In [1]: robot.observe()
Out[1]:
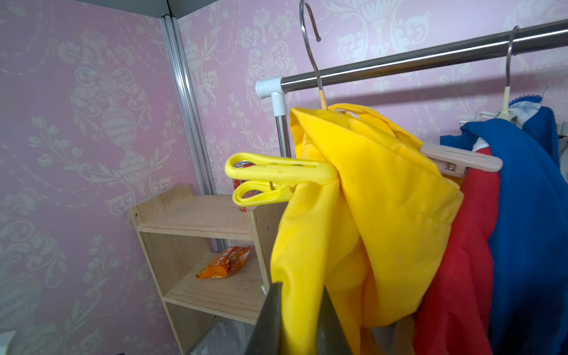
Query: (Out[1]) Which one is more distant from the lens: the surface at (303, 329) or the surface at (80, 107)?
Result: The surface at (80, 107).
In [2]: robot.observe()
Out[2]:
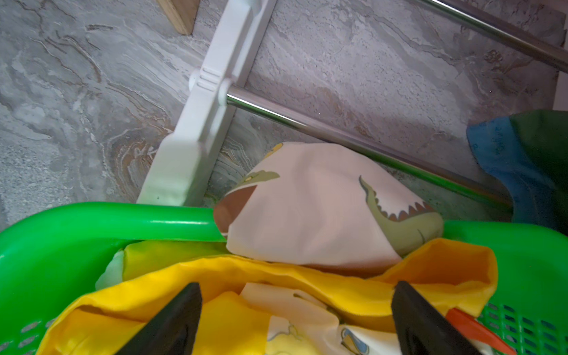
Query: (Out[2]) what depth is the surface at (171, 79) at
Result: 22.0 cm.
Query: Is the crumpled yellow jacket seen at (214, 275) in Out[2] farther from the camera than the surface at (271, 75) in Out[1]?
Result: No.
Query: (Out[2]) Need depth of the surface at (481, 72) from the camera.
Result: 24.6 cm.
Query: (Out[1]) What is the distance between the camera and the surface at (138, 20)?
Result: 63.6 cm.
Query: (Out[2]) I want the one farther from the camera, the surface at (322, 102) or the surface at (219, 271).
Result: The surface at (322, 102).
